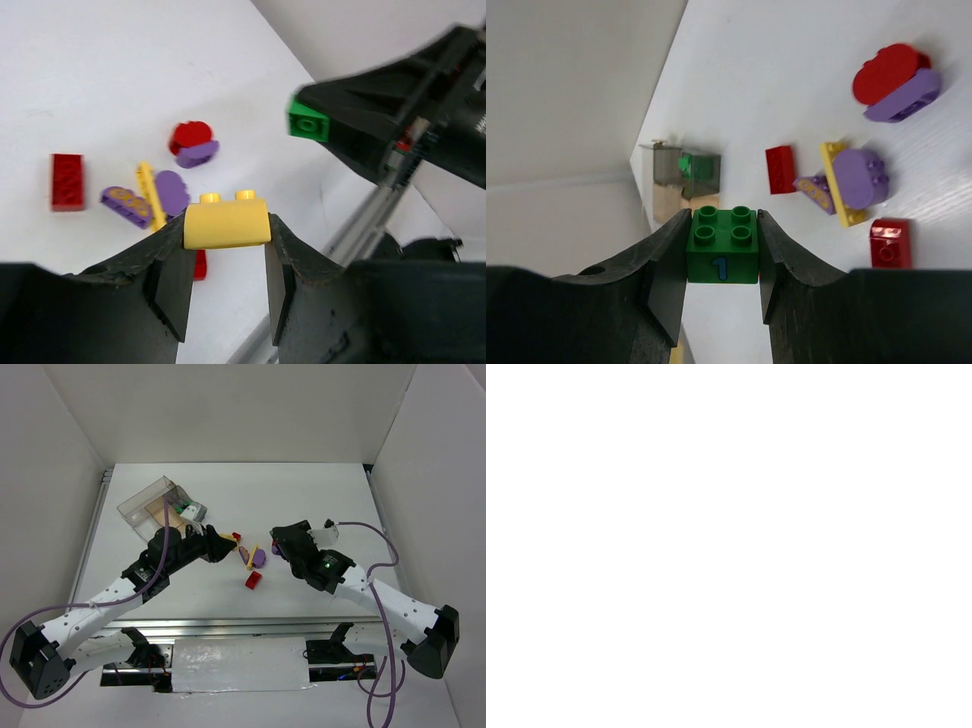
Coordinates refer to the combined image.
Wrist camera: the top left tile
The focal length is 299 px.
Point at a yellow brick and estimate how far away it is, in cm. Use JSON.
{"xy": [226, 223], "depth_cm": 11.6}
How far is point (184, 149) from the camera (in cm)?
41.3
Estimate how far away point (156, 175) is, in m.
0.377
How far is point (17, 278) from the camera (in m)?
0.033
